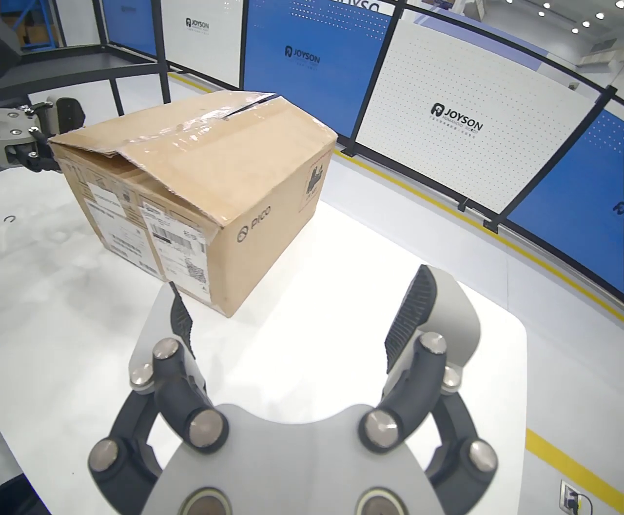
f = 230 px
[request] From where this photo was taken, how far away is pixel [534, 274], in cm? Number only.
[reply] 164
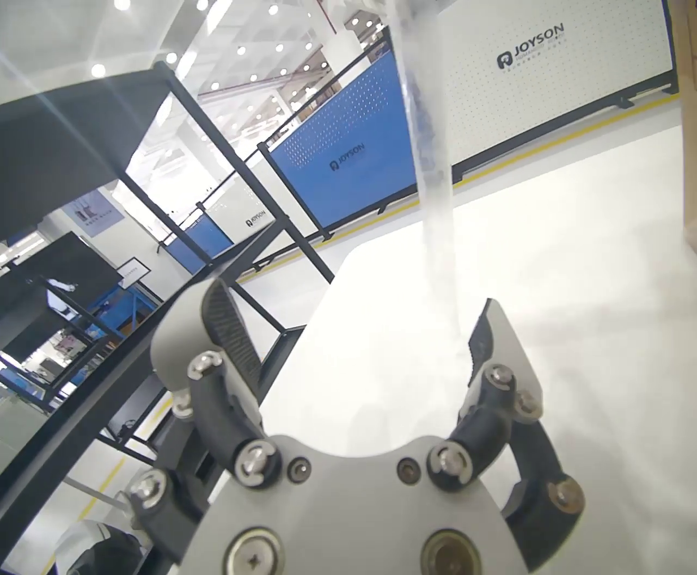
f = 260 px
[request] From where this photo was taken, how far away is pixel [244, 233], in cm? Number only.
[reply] 329
